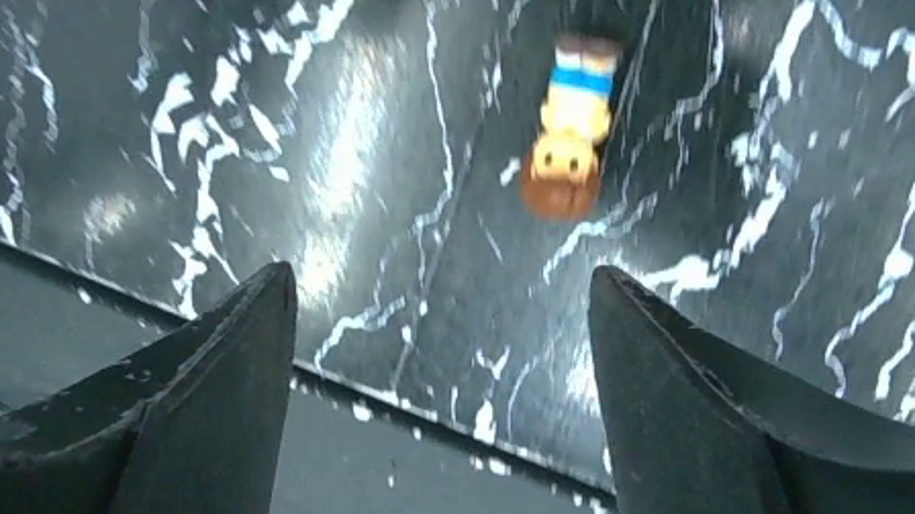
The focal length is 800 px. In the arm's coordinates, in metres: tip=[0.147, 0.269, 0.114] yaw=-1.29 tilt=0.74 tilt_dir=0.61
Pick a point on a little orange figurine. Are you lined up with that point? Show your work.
Little orange figurine: at (558, 172)
Where the gripper would land if lowered straight down: (525, 201)
Offset right in the image ≈ 0.009 m
Offset up in the image ≈ 0.008 m
Image right, in the arm's axes = (cos(yaw), sin(yaw)) = (cos(-1.29), sin(-1.29)) = (0.277, -0.961)
Image up, in the arm's axes = (-sin(yaw), cos(yaw)) = (0.961, 0.277)
Move = offset right × image right + offset up × image up = 0.009 × (0.277, -0.961) + 0.008 × (0.961, 0.277) = (0.010, -0.006) m
Target = tip + move = (0.147, 0.269) + (0.010, -0.006) = (0.157, 0.263) m
Length of the move = √(0.010² + (-0.006)²) = 0.012 m
Lined up (within 0.02 m)? 0.012 < 0.02, so yes
